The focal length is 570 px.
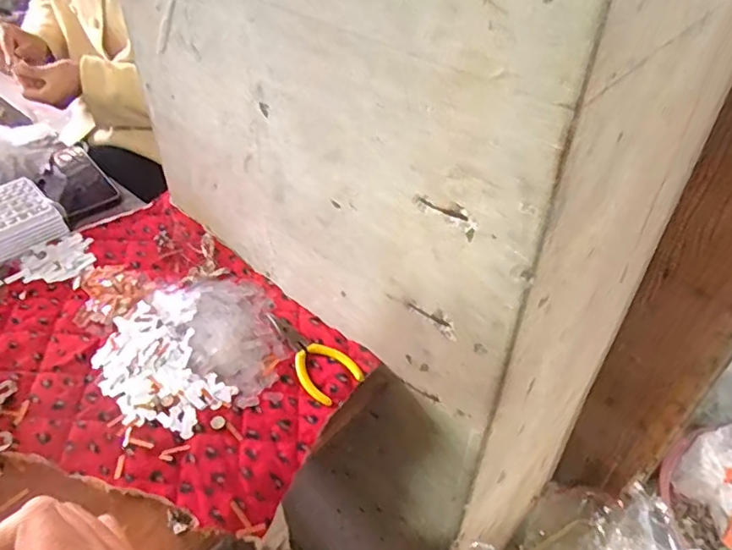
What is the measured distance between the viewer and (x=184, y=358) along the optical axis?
54.2 cm

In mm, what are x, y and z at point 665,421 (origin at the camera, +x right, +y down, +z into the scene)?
(490, 240, 934)

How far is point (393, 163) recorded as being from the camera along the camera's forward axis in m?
0.403

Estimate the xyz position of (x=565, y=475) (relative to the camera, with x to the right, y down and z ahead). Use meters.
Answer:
(0.421, 0.421, 1.204)

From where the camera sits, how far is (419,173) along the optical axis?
0.391 metres

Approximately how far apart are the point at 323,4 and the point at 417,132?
0.103m

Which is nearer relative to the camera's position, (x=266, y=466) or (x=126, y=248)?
(x=266, y=466)

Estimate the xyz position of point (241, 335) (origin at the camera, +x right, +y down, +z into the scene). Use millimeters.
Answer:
(-122, 59, 561)

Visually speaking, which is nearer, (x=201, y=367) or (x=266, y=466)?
(x=266, y=466)

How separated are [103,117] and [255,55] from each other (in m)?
0.809

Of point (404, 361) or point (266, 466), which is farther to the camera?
point (404, 361)

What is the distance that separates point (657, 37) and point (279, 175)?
30.6 centimetres

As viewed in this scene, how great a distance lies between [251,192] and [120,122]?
0.706 metres

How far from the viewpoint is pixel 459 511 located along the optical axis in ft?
2.013

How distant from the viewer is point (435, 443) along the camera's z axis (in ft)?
1.822

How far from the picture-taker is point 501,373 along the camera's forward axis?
0.444m

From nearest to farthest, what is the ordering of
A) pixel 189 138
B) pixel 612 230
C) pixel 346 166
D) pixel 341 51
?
pixel 341 51, pixel 346 166, pixel 612 230, pixel 189 138

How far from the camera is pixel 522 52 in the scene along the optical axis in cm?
29.4

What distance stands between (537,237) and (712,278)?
0.579 meters

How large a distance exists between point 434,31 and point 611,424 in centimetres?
100.2

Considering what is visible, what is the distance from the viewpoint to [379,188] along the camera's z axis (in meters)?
0.426

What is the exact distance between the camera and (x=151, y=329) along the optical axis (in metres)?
0.562

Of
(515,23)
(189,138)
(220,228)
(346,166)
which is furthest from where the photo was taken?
(220,228)
